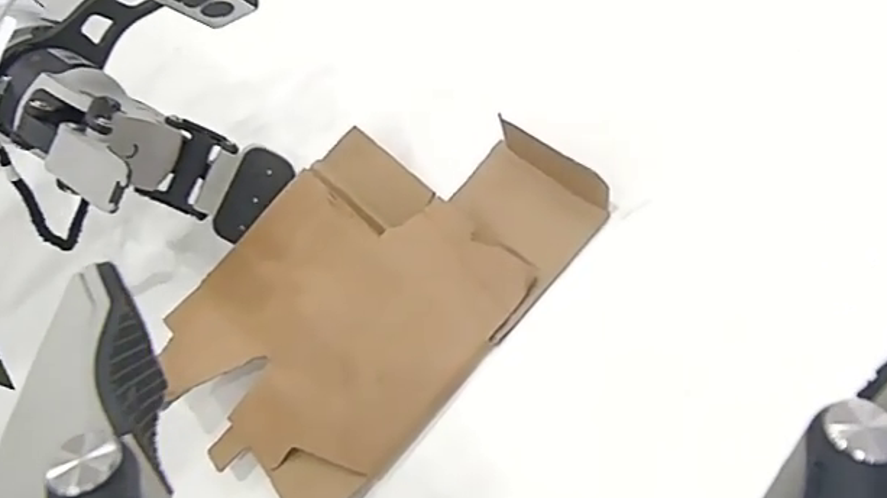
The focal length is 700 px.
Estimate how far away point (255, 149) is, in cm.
40.3
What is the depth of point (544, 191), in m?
0.339
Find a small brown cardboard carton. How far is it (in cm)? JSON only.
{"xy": [372, 290], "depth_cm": 33.7}
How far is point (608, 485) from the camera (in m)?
0.266
